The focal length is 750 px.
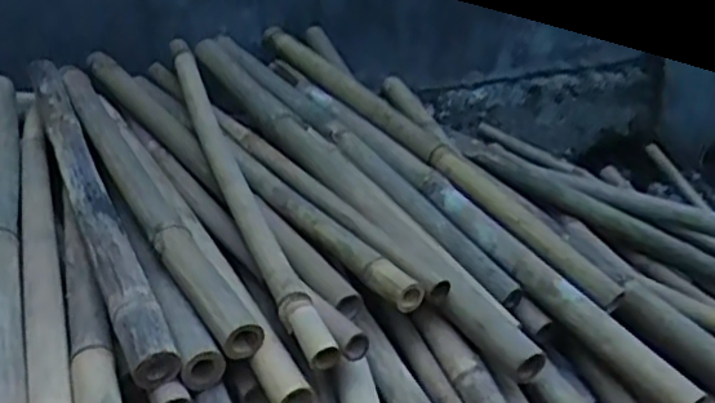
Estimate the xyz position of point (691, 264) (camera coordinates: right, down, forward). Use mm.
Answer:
(423, 79, 946)

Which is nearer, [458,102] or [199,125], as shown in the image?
[199,125]

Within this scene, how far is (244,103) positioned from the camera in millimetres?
880

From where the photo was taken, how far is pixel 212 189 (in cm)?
80.1

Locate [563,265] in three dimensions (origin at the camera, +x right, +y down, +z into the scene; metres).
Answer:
(0.204, 0.063, 0.738)

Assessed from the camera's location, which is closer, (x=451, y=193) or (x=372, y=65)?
(x=451, y=193)

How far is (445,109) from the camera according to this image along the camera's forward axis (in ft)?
3.682

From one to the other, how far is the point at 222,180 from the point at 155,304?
7.36 inches

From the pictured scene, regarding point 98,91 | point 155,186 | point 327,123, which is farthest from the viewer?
point 98,91

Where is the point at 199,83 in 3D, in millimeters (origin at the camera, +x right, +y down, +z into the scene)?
(-191, -143, 901)

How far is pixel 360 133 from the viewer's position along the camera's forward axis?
867 mm

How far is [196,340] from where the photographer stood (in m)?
0.594

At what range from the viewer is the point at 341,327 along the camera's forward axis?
1.970ft

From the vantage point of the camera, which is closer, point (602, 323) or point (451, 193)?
point (602, 323)

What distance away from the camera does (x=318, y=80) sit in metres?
0.962

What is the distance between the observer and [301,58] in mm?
982

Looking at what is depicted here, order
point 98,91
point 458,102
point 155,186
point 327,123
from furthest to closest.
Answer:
1. point 458,102
2. point 98,91
3. point 327,123
4. point 155,186

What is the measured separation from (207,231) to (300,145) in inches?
6.14

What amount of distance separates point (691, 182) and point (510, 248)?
0.613m

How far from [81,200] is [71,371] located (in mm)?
194

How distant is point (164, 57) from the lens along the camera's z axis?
40.77 inches

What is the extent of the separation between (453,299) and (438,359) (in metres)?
0.057

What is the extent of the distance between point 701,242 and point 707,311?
239 millimetres
